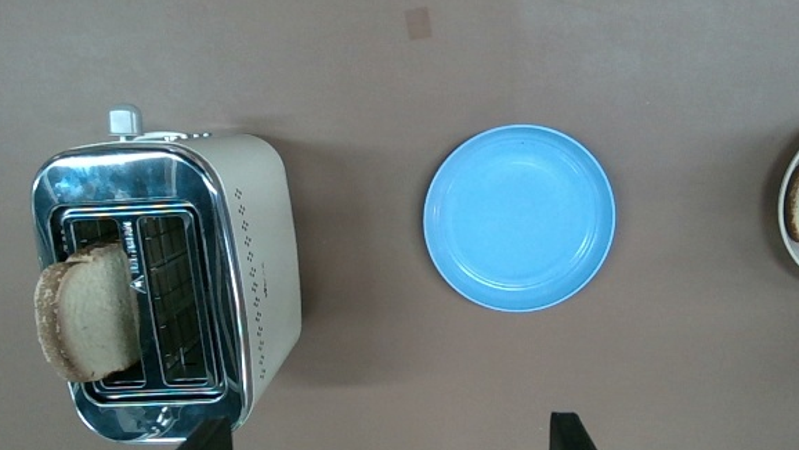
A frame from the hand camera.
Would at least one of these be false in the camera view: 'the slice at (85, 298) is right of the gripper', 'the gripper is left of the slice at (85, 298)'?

yes

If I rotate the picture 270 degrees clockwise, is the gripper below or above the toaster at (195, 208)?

above

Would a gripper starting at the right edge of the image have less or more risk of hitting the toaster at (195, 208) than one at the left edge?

less

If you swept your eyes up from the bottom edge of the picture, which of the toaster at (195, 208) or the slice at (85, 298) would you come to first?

the slice

